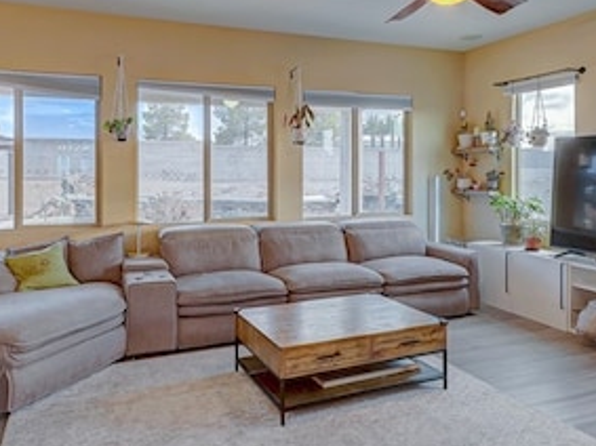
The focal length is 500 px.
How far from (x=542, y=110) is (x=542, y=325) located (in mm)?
2055

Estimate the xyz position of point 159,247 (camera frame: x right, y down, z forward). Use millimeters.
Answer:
(-1306, 198, 4617)

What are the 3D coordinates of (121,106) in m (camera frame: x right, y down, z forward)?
(-1.61, -1.07, 4.32)

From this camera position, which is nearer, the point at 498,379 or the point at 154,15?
the point at 498,379

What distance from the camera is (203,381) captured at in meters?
3.35

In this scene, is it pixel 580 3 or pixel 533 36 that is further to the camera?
pixel 533 36

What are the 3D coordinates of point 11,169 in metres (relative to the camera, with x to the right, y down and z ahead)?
(-2.50, -0.48, 4.15)

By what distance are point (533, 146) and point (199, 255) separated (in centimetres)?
340

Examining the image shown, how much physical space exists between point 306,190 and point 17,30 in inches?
122

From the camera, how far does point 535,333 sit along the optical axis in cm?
445

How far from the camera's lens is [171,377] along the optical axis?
341 cm

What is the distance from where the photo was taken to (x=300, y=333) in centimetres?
302

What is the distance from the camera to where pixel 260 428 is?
2.81 m

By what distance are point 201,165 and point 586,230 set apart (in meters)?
3.45

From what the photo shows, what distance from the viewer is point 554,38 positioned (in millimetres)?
4793

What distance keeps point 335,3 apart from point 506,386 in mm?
3074

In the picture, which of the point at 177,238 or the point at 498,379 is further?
the point at 177,238

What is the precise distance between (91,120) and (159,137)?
627mm

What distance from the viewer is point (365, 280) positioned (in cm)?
443

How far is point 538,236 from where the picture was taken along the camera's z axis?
16.6ft

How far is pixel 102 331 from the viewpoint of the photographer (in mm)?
3437

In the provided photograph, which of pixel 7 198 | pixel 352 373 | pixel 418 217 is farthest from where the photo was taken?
pixel 418 217

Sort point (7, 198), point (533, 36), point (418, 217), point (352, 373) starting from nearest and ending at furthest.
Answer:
point (352, 373)
point (7, 198)
point (533, 36)
point (418, 217)
